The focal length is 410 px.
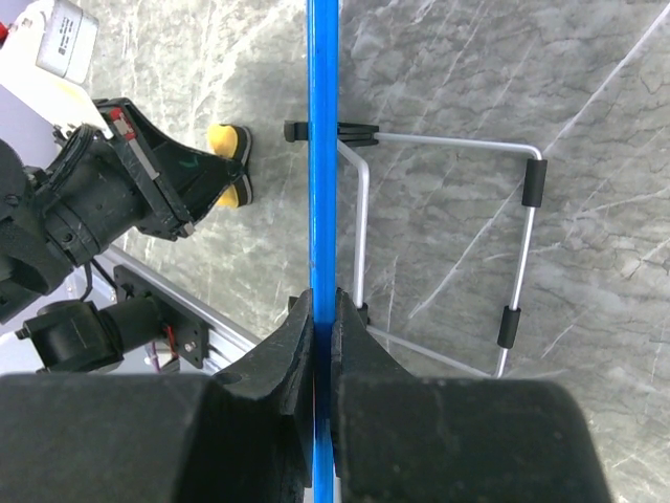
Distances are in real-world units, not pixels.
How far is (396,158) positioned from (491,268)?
97mm

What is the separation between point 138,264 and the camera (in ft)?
1.809

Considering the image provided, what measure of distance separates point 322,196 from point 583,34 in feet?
0.615

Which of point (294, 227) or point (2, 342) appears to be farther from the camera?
point (2, 342)

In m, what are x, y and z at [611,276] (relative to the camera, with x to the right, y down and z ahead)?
(0.149, 0.015, 0.226)

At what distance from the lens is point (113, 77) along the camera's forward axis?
469 millimetres

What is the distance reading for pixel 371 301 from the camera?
33.1 centimetres

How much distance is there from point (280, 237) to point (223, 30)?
183 millimetres

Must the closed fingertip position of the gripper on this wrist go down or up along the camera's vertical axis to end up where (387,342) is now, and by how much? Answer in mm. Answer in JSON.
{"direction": "down", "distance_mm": 56}

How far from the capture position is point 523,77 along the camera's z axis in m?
0.225

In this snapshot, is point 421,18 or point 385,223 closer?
point 421,18

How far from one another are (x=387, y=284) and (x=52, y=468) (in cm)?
29.3

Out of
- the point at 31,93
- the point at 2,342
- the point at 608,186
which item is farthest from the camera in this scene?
the point at 2,342

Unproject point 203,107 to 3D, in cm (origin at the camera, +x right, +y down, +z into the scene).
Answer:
(-13.3, -13.5, 39.0)

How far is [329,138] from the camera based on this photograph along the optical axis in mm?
99

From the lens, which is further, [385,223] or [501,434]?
[385,223]

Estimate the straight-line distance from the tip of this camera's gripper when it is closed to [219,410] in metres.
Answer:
0.111

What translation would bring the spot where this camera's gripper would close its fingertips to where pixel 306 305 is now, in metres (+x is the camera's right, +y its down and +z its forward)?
(-0.006, -0.002, -0.025)

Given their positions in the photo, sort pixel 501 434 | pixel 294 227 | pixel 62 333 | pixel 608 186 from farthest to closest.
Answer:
pixel 62 333
pixel 294 227
pixel 608 186
pixel 501 434

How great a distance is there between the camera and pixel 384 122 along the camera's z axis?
0.925 ft

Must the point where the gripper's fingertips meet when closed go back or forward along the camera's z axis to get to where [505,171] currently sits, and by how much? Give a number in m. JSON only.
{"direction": "forward", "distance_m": 0.095}

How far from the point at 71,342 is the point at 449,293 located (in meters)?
0.391

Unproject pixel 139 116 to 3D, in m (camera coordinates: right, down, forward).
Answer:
(-0.134, -0.087, 0.268)

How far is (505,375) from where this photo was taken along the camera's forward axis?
279 millimetres

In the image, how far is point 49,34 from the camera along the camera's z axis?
218 mm

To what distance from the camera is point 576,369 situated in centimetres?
25.0

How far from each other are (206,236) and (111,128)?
0.206 m
